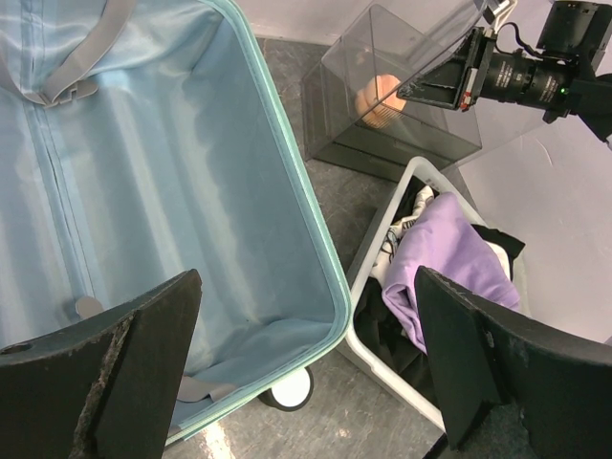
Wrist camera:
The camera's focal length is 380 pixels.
Question: Distance of the point at (251, 411) from the lens? Use a full sentence.
Answer: The estimated depth of the point at (251, 411) from the camera is 41.7 cm.

Question: how far is the point at (166, 300) from the point at (550, 367) in real life
Use a full sentence.
Answer: The Euclidean distance from the point at (550, 367) to the point at (166, 300) measures 9.9 cm.

Question: Find the real distance, not the image one, between the point at (410, 200) and the point at (251, 411). Use a full sentence.
Answer: The real-world distance between the point at (410, 200) and the point at (251, 411) is approximately 35.5 cm.

